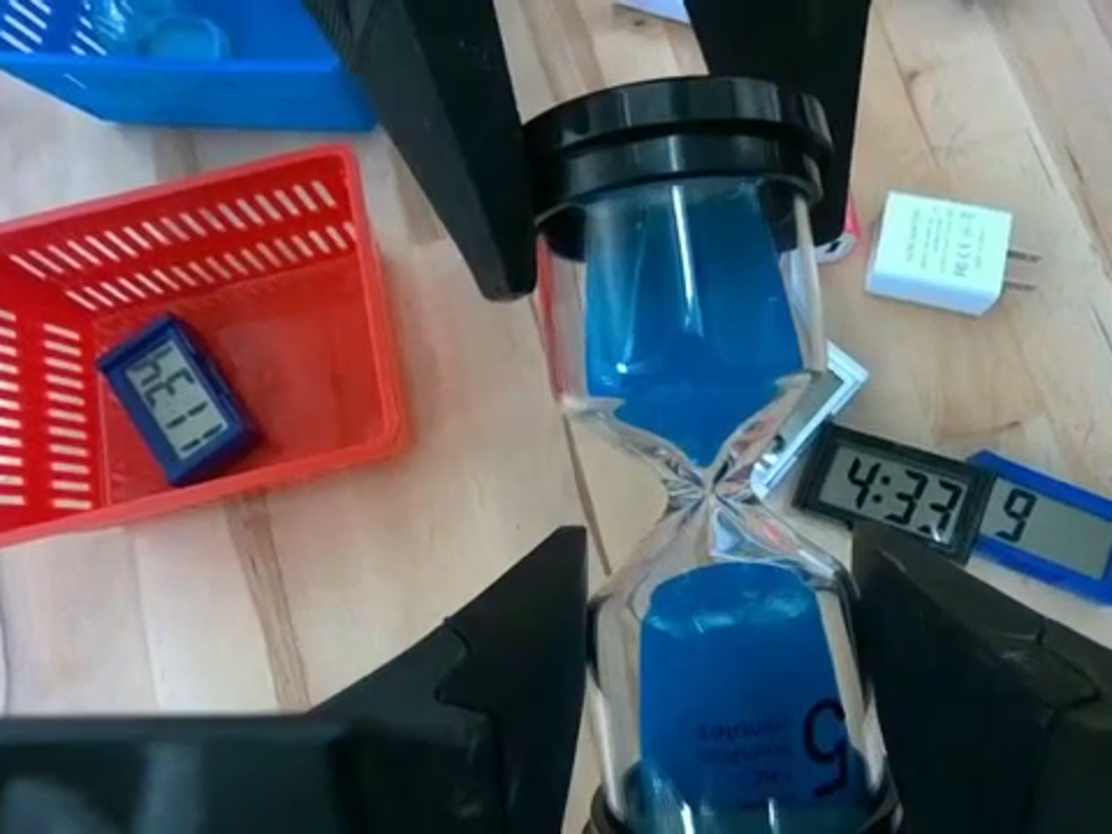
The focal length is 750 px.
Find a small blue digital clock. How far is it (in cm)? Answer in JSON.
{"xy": [1057, 531], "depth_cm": 26.3}
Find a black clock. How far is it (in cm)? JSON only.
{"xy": [883, 483], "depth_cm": 26.3}
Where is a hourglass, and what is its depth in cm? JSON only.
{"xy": [677, 158], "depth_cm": 8.3}
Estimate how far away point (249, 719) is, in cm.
3.6
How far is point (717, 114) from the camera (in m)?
0.082
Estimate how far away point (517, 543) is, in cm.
28.3
